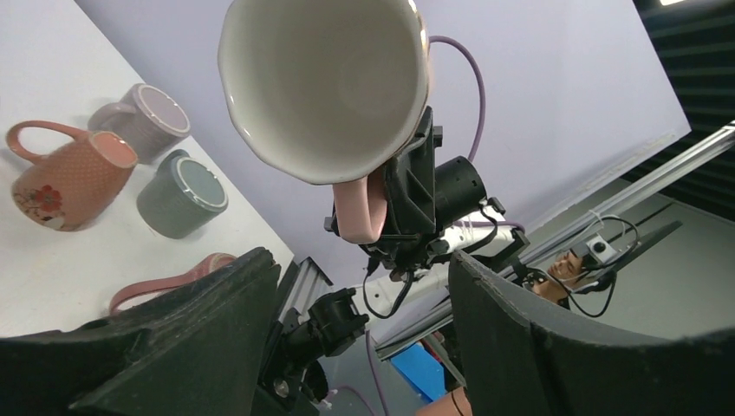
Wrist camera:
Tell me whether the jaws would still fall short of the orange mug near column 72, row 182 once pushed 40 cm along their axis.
No

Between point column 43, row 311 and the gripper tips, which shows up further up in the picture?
The gripper tips

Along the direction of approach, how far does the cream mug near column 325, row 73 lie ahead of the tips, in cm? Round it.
About 5 cm

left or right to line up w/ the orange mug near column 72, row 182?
Left

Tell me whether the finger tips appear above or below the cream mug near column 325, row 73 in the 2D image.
Below

